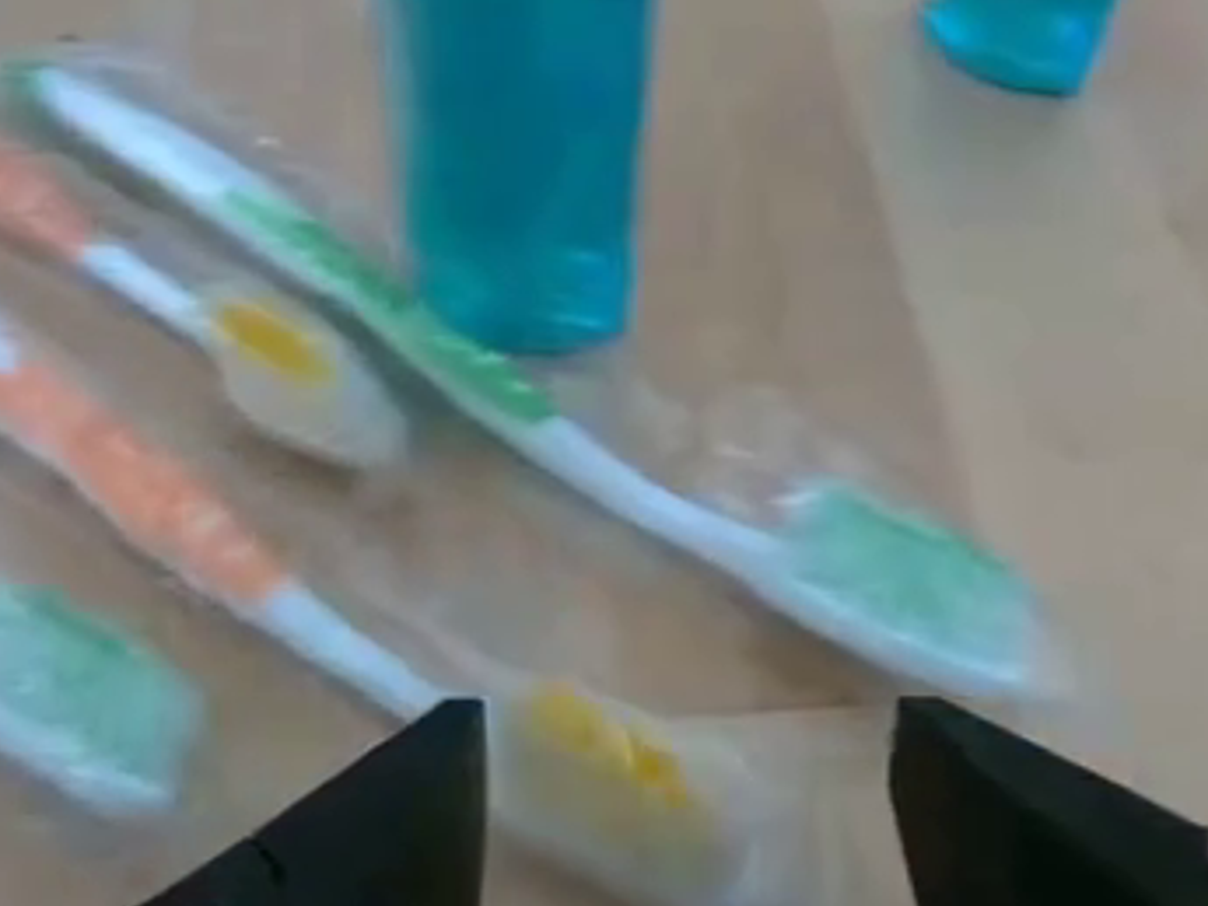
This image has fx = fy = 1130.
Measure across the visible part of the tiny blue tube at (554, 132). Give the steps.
True size: about 2.9 cm
Edge pixels: (400, 132), (642, 132)
Size in the image = 642 - 400 = 242 px
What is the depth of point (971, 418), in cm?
15.8
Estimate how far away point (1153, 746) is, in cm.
13.0
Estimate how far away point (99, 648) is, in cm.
13.2
